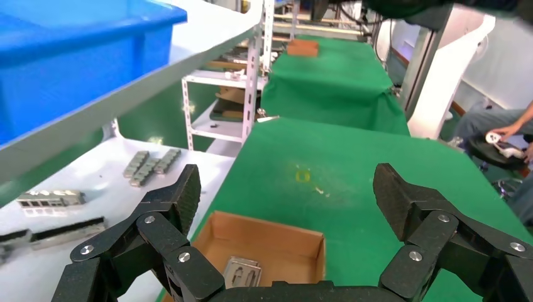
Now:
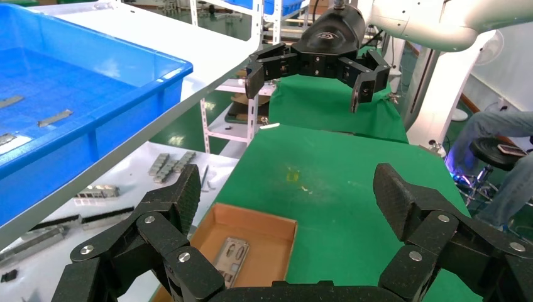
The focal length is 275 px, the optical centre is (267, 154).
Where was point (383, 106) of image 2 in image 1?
[384, 100]
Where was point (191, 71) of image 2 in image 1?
[184, 19]
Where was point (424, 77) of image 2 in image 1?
[421, 70]
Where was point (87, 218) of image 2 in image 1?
[39, 233]
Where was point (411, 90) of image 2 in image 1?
[405, 87]
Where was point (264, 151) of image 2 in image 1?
[266, 146]
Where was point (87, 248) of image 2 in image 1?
on the gripper
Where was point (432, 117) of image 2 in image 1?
[428, 115]
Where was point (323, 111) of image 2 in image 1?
[320, 105]
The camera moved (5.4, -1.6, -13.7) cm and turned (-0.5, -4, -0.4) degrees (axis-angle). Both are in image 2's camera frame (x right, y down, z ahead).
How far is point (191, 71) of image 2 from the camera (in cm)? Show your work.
Same point in image 1: (184, 19)
Lens distortion: small
Corrected for the turn = (184, 19) rotated by (0.5, 4, 0.4) degrees = (205, 18)
Parallax in y = 18 - 71 = -53 px
Pixels from centre = 18 - 154 = -136 px
Depth = (focal length * move down - pixels from centre * move ahead) / parallax = (275 * (-1.6) - (-136) * (-13.7)) / (-53) = (-440 - 1863.2) / (-53) = -2303.2 / (-53) = 43.5 cm
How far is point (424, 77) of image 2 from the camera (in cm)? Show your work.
Same point in image 1: (421, 70)
Lens distortion: small
Corrected for the turn = (421, 70) rotated by (0.5, 4, 0.4) degrees = (448, 65)
Parallax in x = 448 - 424 = 24 px
Pixels from centre = 448 - 267 = 181 px
Depth = (focal length * move right - pixels from centre * move ahead) / parallax = (275 * 5.4 - 181 * (-13.7)) / 24 = (1485 - (-2479.7)) / 24 = 3964.7 / 24 = 165.2 cm
